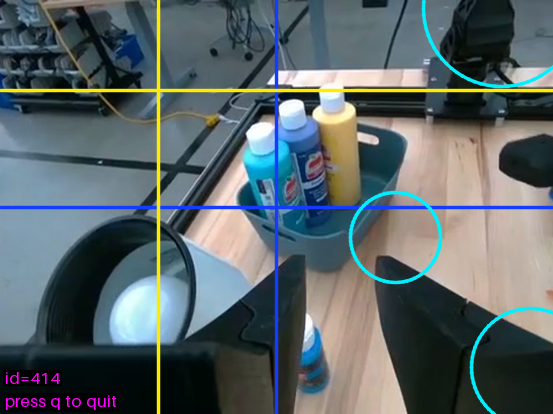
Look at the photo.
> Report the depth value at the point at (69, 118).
2.936 meters
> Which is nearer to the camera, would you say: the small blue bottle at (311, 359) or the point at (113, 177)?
the small blue bottle at (311, 359)
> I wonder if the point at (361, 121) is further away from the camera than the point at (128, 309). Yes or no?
yes
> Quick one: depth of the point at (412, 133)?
0.596 meters
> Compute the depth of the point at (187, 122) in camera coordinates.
2.570 meters
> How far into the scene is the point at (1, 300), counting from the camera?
1.707 meters
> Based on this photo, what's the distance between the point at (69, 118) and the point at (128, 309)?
3.153 meters
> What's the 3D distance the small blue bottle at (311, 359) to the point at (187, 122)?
2.456 meters
